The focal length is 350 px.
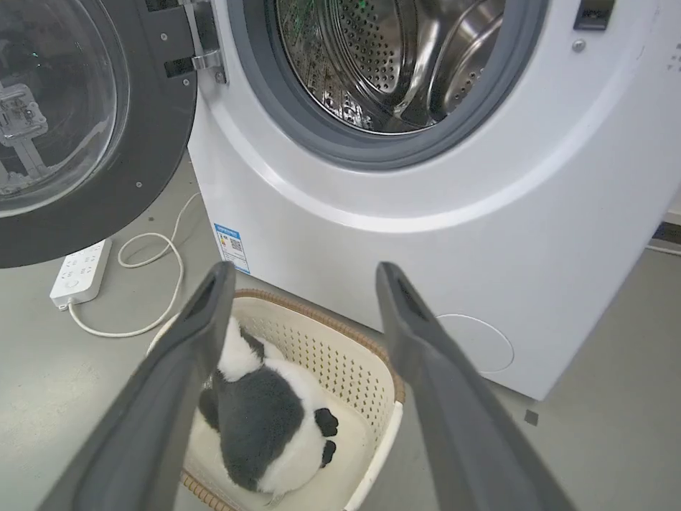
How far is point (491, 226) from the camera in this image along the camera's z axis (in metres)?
0.394

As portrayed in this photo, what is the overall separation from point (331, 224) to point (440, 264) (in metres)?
0.155

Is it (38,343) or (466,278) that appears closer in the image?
(466,278)

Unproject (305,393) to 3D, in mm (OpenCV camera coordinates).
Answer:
(-43, 166, 425)

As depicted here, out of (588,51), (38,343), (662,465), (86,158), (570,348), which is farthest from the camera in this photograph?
(38,343)

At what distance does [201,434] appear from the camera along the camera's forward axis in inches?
19.38

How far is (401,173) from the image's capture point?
1.411 feet

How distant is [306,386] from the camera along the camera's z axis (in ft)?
1.426

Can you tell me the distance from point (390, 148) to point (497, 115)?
0.113m

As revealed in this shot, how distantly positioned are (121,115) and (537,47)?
0.438m

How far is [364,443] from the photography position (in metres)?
0.474

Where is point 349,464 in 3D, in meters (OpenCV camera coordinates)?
(0.011, 0.270, 0.460)

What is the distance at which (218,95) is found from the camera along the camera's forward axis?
1.617ft

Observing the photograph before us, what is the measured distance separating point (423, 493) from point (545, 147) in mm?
422

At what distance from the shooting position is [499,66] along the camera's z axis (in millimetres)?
321

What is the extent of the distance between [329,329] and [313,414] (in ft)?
0.356

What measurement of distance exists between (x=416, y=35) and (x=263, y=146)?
38.3cm

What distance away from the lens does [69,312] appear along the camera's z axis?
0.688m

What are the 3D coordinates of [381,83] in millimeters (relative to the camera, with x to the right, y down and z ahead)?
(84, -358, 742)

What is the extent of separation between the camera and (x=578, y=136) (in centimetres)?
31.5

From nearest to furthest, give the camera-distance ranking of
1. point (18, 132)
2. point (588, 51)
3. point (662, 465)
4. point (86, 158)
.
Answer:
point (588, 51) < point (18, 132) < point (86, 158) < point (662, 465)

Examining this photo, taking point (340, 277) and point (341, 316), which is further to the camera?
point (341, 316)

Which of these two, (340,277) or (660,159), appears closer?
(660,159)
